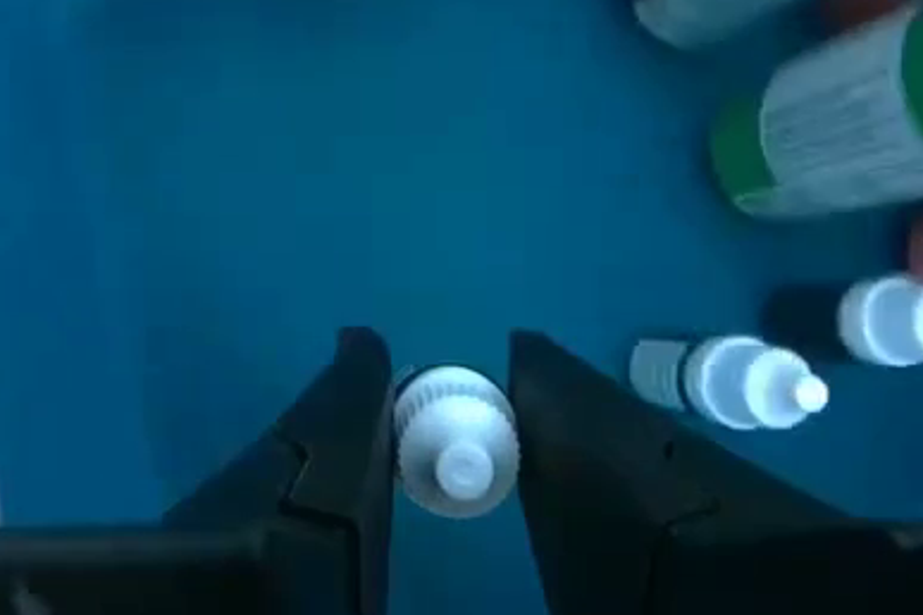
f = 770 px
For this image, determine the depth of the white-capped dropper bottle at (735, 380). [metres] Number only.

0.141

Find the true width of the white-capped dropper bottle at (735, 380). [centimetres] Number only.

1.7

